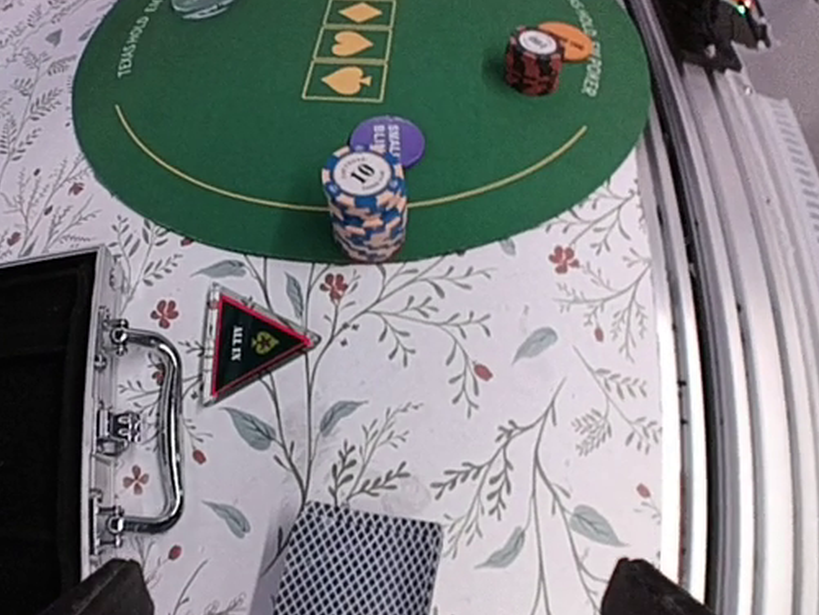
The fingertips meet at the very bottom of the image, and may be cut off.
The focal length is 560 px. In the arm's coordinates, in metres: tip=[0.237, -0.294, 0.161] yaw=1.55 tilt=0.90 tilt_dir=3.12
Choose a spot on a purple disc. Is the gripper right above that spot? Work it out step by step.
Purple disc: pixel (388, 133)
Spot straight below the gripper: (379, 583)
Error right in the image ≈ 0.007 m
Error up in the image ≈ 0.260 m
Image right, in the arm's axes = (cos(yaw), sin(yaw)) = (cos(1.55), sin(1.55)) = (0.021, 1.000)
Image up, in the arm's axes = (-sin(yaw), cos(yaw)) = (-1.000, 0.021)
Move = error right · image right + error up · image up = 0.007 · (0.021, 1.000) + 0.260 · (-1.000, 0.021) = (-0.260, 0.012) m
New position = tip + move = (0.237, -0.294) + (-0.260, 0.012) = (-0.023, -0.282) m
Length of the move = √((-0.260)² + 0.012²) = 0.260 m
Lined up (within 0.02 m)? 0.260 ≥ 0.02, so no
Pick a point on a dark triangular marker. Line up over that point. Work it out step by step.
Dark triangular marker: pixel (250, 339)
Spot straight below the gripper: (379, 583)
Error right in the image ≈ -0.067 m
Error up in the image ≈ 0.120 m
Image right, in the arm's axes = (cos(yaw), sin(yaw)) = (cos(1.55), sin(1.55)) = (0.021, 1.000)
Image up, in the arm's axes = (-sin(yaw), cos(yaw)) = (-1.000, 0.021)
Move = error right · image right + error up · image up = -0.067 · (0.021, 1.000) + 0.120 · (-1.000, 0.021) = (-0.121, -0.064) m
New position = tip + move = (0.237, -0.294) + (-0.121, -0.064) = (0.116, -0.358) m
Length of the move = √((-0.121)² + (-0.064)²) = 0.137 m
Lined up already (within 0.02 m)? 0.137 ≥ 0.02, so no
